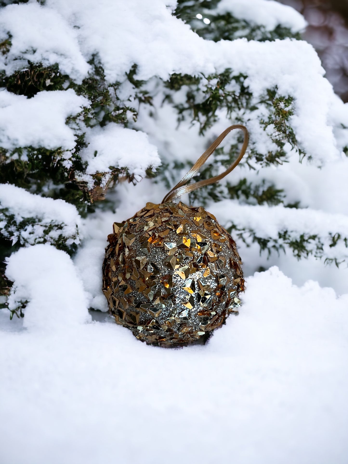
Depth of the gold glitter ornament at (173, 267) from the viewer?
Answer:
252 mm.
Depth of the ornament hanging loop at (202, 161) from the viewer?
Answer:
288 mm.
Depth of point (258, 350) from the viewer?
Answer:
268 mm.
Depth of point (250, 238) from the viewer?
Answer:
333 mm.
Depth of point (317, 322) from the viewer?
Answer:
290 mm.
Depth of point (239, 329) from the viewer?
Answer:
282 mm.
